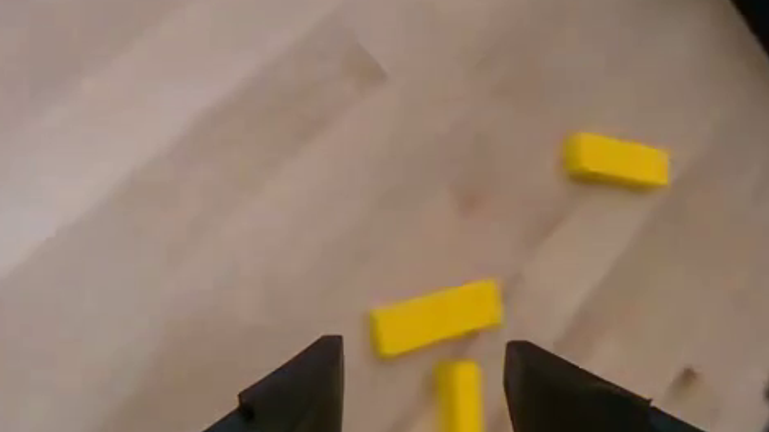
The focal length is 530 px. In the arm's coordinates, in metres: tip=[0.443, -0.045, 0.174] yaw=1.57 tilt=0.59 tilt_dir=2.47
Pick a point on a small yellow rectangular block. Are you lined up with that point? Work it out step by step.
Small yellow rectangular block: pixel (458, 378)
Going straight down, the gripper lands at: (265, 344)
Error right in the picture ~ 0.097 m
Error up in the picture ~ -0.019 m
Picture right, in the arm's axes = (cos(yaw), sin(yaw)) = (cos(1.57), sin(1.57)) = (0.001, 1.000)
Picture up, in the arm's axes = (-sin(yaw), cos(yaw)) = (-1.000, 0.001)
Move = error right * picture right + error up * picture up = 0.097 * (0.001, 1.000) + (-0.019) * (-1.000, 0.001) = (0.019, 0.097) m
Goal = tip + move = (0.443, -0.045) + (0.019, 0.097) = (0.462, 0.052) m
Distance to move = sqrt(0.019**2 + 0.097**2) = 0.099 m
Lined up (within 0.02 m)? 0.099 >= 0.02, so no
